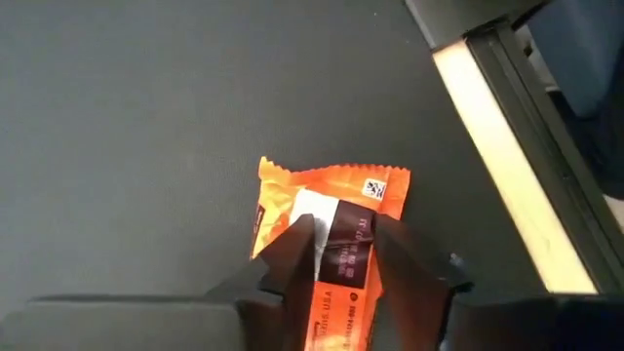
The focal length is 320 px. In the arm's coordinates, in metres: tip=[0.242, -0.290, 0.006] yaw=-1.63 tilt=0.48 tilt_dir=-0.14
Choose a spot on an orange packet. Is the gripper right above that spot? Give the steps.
Orange packet: pixel (331, 199)
Going straight down, the gripper lands at: (343, 233)
Offset right in the image ≈ -0.005 m
Offset up in the image ≈ 0.012 m
Image right, in the arm's axes = (cos(yaw), sin(yaw)) = (cos(-1.63), sin(-1.63)) = (-0.059, -0.998)
Image up, in the arm's axes = (-sin(yaw), cos(yaw)) = (0.998, -0.059)
Move = offset right × image right + offset up × image up = -0.005 × (-0.059, -0.998) + 0.012 × (0.998, -0.059) = (0.012, 0.004) m
New position = tip + move = (0.242, -0.290) + (0.012, 0.004) = (0.254, -0.286) m
Distance to move = √(0.012² + 0.004²) = 0.013 m
Lined up (within 0.02 m)? 0.013 < 0.02, so yes
